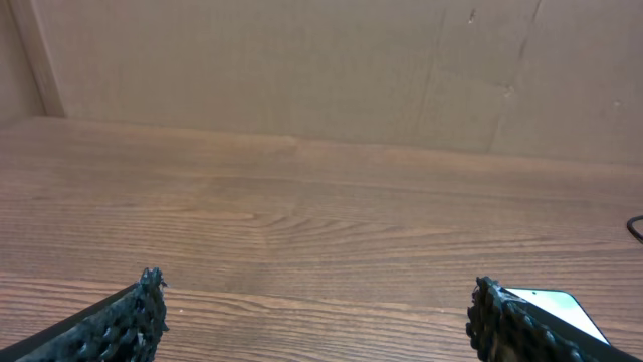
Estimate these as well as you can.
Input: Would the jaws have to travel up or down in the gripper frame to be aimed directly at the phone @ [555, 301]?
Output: down
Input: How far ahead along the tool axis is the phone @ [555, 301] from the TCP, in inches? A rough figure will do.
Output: 6 in
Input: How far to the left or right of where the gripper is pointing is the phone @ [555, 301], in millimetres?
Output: 220 mm right
